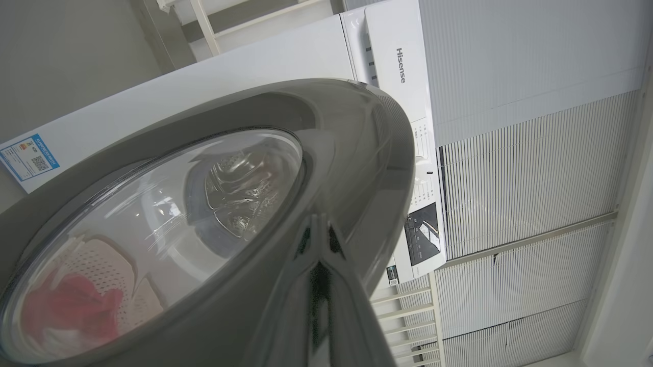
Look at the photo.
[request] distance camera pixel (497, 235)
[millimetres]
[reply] 1667 millimetres
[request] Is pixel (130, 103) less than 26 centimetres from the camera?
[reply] No
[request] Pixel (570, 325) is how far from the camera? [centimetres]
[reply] 201.1 centimetres
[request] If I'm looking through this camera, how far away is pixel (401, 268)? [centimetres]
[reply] 59.6 centimetres
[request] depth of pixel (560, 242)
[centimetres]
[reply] 168.0 centimetres
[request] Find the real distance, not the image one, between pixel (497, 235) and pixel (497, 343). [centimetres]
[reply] 121.8 centimetres
